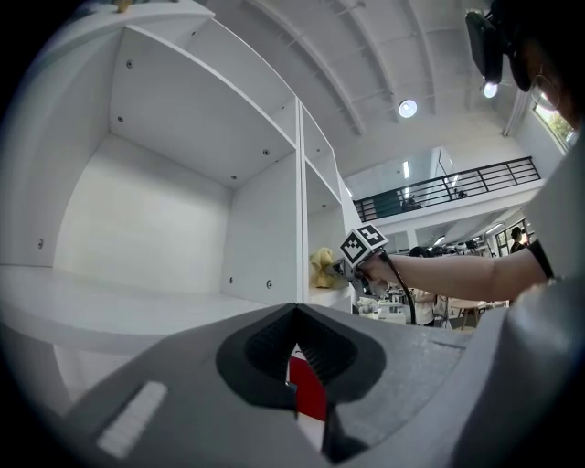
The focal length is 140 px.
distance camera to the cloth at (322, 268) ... 41 centimetres
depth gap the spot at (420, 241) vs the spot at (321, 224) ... 264 centimetres
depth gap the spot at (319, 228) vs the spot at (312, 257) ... 9 centimetres
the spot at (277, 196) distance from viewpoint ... 26 centimetres
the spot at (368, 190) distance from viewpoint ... 397 centimetres
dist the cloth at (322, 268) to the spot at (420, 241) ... 451 centimetres
